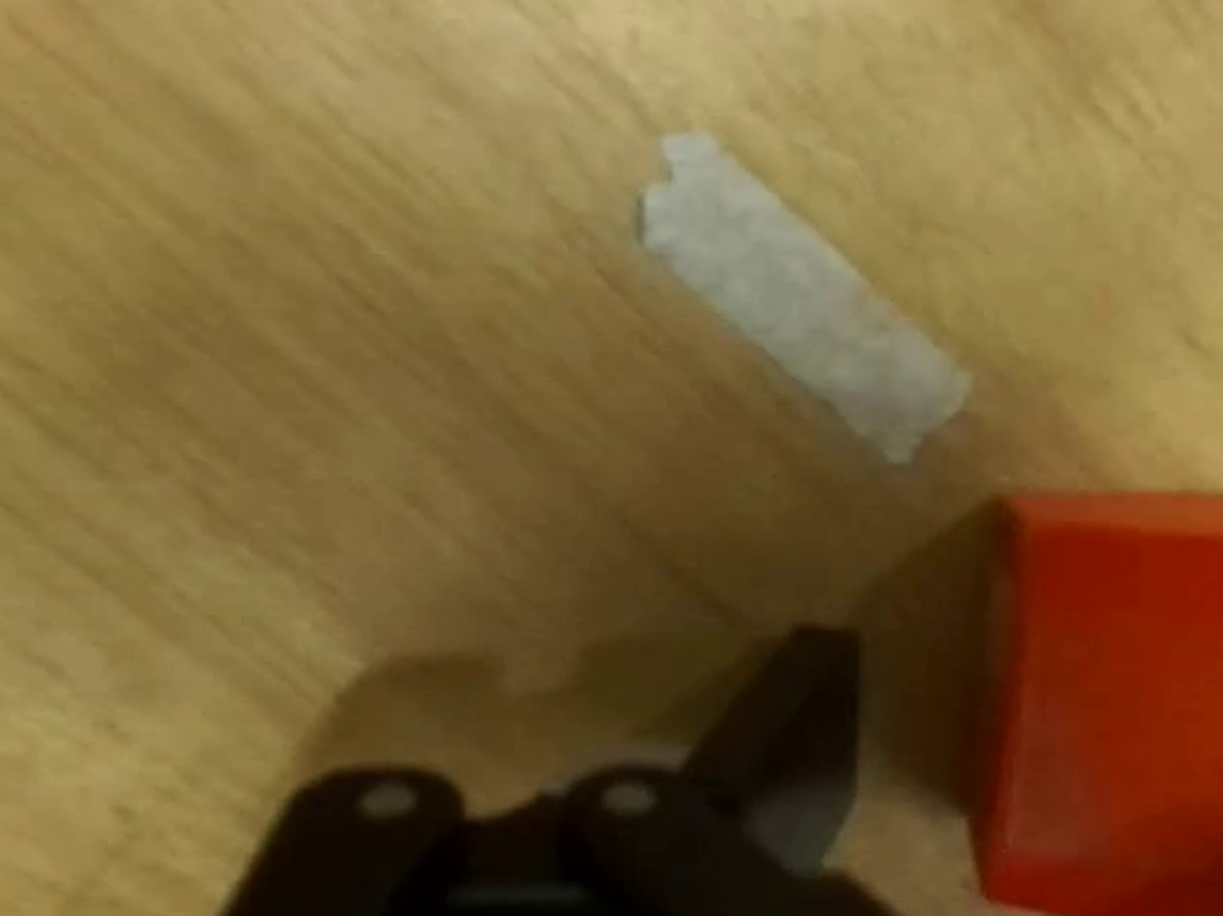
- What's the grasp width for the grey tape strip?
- I'd say 0.5 inches.
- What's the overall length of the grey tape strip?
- It's 1.6 inches long.
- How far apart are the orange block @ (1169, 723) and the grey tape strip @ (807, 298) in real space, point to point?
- Straight line: 2.3 inches.
